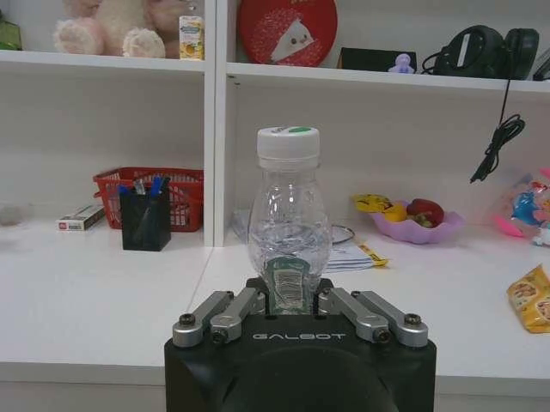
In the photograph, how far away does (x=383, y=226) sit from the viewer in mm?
762

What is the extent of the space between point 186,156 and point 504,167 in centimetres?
83.0

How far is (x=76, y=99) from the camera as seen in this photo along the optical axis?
81.8 cm

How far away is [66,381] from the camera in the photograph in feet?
1.131

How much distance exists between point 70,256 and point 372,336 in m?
0.612

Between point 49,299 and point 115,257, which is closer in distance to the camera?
point 49,299

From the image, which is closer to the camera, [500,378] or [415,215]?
[500,378]

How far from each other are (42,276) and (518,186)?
1.037m

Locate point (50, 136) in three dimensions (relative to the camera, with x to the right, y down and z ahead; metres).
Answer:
(-0.558, -0.182, 0.839)

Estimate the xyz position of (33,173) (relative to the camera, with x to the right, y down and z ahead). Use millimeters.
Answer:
(-619, -89, 863)

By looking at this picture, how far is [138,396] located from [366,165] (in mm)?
720

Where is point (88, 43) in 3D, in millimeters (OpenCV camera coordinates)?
(-332, -299, 601)

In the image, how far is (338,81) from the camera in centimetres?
60.4

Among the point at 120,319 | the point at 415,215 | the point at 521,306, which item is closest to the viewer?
the point at 120,319

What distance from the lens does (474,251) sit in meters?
0.716

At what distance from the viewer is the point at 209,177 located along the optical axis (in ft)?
2.074

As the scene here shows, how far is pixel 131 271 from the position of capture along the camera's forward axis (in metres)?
0.547

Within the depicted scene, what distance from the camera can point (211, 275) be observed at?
0.551 meters

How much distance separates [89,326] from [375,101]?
0.759m

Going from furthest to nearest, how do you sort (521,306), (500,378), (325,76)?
(325,76) → (521,306) → (500,378)

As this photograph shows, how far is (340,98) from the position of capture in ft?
2.708

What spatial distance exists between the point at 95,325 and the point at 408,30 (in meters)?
0.867

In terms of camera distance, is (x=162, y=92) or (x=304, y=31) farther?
(x=162, y=92)
